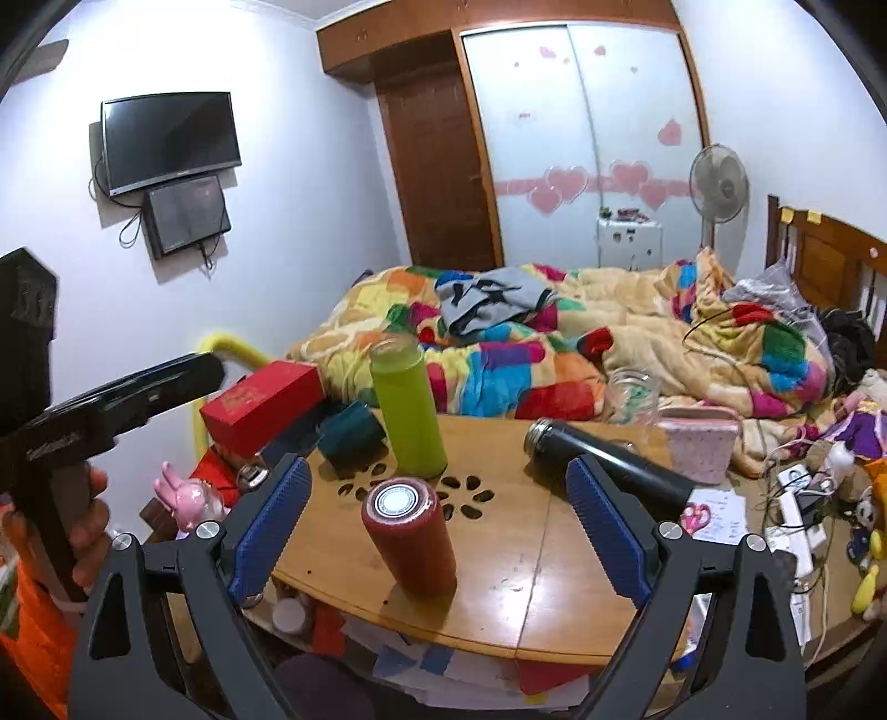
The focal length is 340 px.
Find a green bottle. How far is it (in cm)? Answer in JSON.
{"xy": [398, 373], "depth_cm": 35.4}
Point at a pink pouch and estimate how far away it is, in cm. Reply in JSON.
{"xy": [703, 433], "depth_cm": 44.8}
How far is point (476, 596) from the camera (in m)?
0.273
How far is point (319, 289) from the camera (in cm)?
202.0
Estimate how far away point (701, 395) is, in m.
0.570
